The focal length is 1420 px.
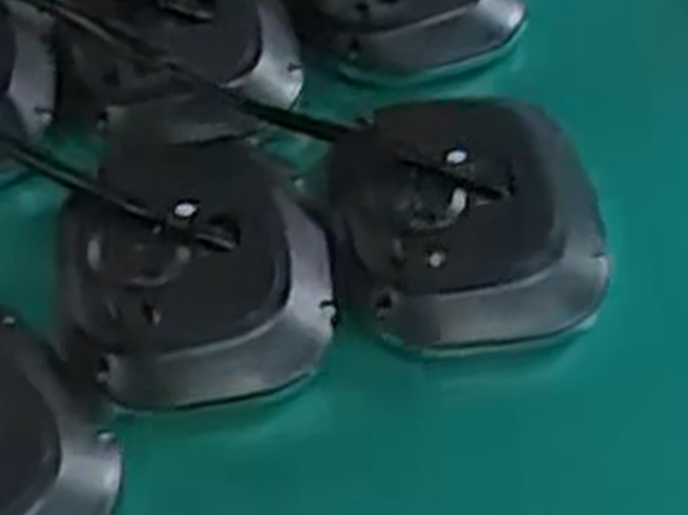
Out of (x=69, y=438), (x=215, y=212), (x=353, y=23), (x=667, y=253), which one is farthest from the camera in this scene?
(x=667, y=253)

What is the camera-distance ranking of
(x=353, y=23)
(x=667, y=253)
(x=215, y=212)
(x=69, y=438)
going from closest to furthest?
1. (x=69, y=438)
2. (x=215, y=212)
3. (x=353, y=23)
4. (x=667, y=253)

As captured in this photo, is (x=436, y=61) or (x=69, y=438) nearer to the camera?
(x=69, y=438)

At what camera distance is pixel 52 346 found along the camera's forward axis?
584 millimetres

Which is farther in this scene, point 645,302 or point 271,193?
point 645,302

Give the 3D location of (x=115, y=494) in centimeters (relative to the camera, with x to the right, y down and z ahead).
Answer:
(-8.8, 9.1, 55.6)

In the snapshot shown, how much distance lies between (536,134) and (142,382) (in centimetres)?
21.8

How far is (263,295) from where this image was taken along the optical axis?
1.935ft

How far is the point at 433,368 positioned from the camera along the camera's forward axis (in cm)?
59.8

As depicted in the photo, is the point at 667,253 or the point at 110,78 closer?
the point at 110,78

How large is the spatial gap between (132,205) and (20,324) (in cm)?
7.3

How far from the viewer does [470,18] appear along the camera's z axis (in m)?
0.707

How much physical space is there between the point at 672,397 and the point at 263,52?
1.135 ft

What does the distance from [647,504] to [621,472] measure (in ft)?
0.101

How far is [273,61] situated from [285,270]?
13.9cm

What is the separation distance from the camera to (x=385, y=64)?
2.304ft

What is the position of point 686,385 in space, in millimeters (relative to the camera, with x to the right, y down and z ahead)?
(204, 76, 864)

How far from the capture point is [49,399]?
1.871ft

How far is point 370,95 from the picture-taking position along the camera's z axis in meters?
0.713

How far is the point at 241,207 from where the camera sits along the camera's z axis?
2.038ft

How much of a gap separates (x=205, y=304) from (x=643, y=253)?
0.336m

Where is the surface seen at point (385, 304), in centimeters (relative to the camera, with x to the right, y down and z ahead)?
(1.7, 1.9, 58.6)

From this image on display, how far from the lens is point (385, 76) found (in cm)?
70.7
